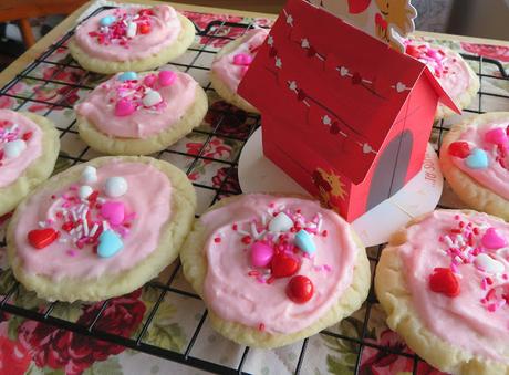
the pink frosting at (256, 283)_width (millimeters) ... 55
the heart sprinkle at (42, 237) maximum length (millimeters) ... 12
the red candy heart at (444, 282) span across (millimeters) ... 12
